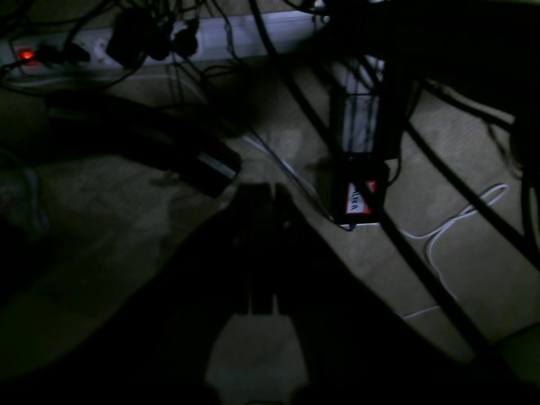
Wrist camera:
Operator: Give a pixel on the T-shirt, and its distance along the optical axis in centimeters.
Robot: I can't find the T-shirt in this picture.
Operator: the surface at x=67, y=82 further than 90 cm from cam
Write 1 for yes and 0 for no.
Robot: 0
Operator: I'd like the distance from the camera to the power strip at x=99, y=51.
Robot: 48.2 cm.
Operator: What's the depth of the surface at x=343, y=99 in this frame?
Robot: Estimated at 55.1 cm.
